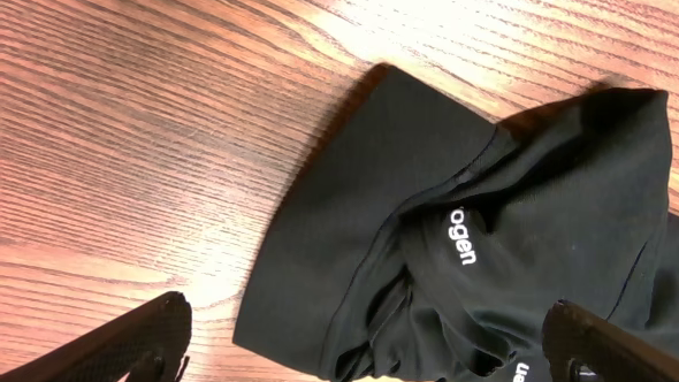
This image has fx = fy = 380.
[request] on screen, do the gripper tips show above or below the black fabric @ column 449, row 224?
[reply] below
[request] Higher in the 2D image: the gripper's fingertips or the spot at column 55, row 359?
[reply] the gripper's fingertips
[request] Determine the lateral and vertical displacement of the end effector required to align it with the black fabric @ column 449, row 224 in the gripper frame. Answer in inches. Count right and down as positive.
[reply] (1.6, 1.1)
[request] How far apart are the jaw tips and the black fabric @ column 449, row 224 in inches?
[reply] 3.9
